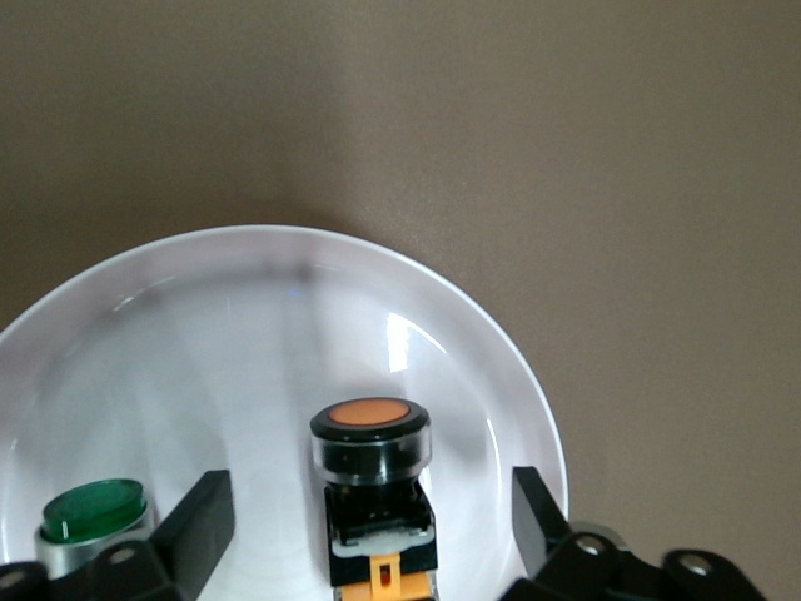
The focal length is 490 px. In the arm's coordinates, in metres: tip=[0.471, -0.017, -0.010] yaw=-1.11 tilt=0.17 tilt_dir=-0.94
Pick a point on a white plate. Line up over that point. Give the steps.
White plate: at (188, 357)
Where the gripper would land: (371, 478)
Offset right in the picture ~ -0.055 m
Offset up in the picture ~ 0.045 m
Picture right, in the arm's axes = (cos(yaw), sin(yaw)) = (cos(-1.11), sin(-1.11)) = (0.445, -0.896)
Picture up, in the arm's axes = (-sin(yaw), cos(yaw)) = (0.896, 0.445)
Move = offset right * picture right + offset up * picture up = -0.055 * (0.445, -0.896) + 0.045 * (0.896, 0.445) = (0.016, 0.069) m
Goal = tip + move = (0.471, -0.017) + (0.016, 0.069) = (0.487, 0.052) m
Length of the move = sqrt(0.016**2 + 0.069**2) = 0.071 m
Lined up before the move (within 0.02 m)? 0.071 >= 0.02, so no
